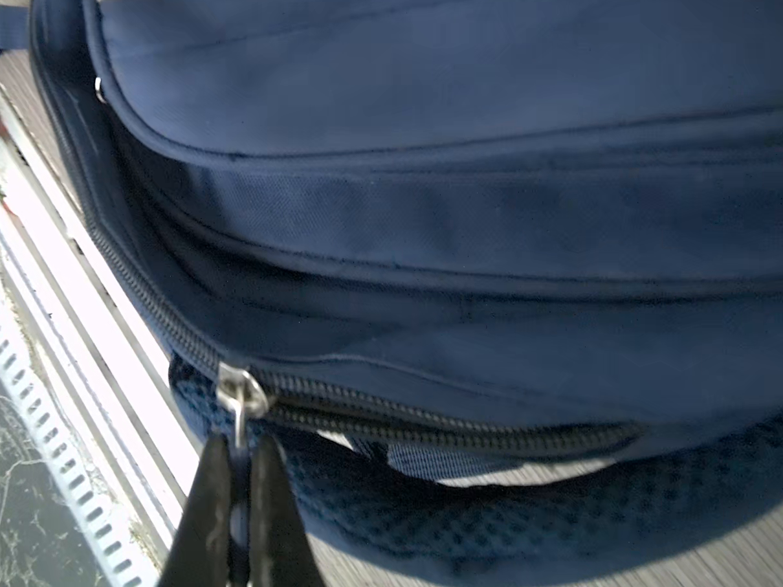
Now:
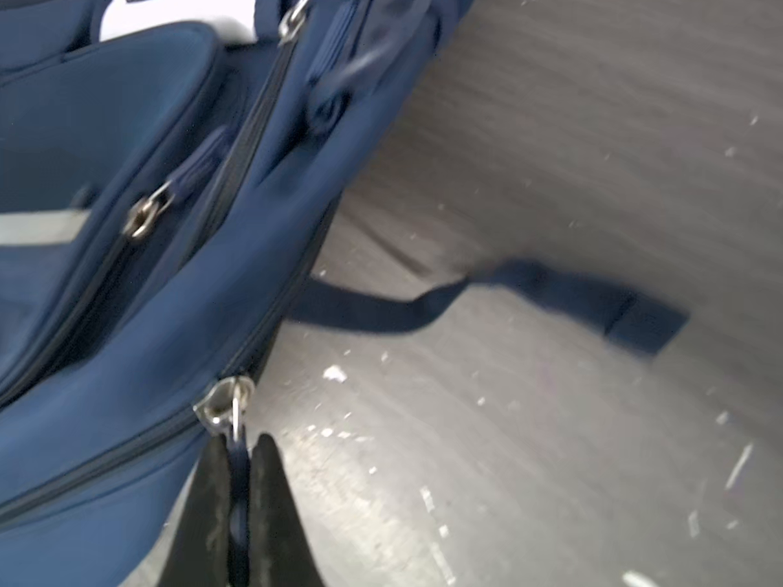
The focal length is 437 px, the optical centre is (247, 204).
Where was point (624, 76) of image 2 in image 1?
out of view
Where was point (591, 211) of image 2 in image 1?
out of view
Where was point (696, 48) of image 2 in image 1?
out of view
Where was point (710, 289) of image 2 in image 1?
out of view
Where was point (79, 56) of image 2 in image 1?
out of view
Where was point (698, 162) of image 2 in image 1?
out of view
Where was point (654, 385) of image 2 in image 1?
out of view
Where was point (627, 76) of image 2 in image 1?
out of view
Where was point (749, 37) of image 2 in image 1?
out of view
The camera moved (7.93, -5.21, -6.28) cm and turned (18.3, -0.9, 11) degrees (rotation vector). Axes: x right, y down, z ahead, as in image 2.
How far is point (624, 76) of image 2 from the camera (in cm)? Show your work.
In image 1: out of view, so can't triangulate
Depth ≈ 19.1 cm
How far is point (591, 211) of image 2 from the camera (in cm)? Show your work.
In image 1: out of view, so can't triangulate
Depth ≈ 19.0 cm
